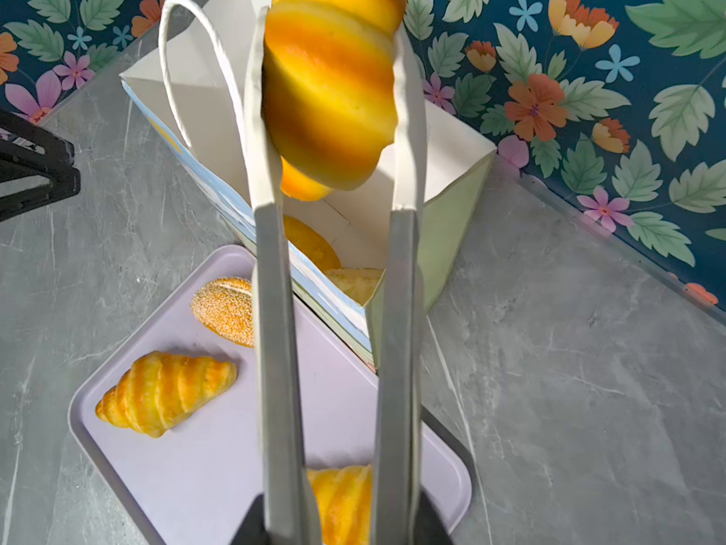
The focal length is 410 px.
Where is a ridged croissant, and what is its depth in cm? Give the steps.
Position in the image: (166, 386)
Opposite edges: (141, 357), (186, 418)
Apparent size = √((186 − 141)² + (418 − 357)²) = 76 px
True size ≈ 7.8 cm
Depth = focal length × true size ÷ apparent size = 410 × 7.8 ÷ 76 = 42.1 cm
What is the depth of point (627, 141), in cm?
40.2
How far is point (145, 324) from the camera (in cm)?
48.4
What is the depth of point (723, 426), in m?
0.40
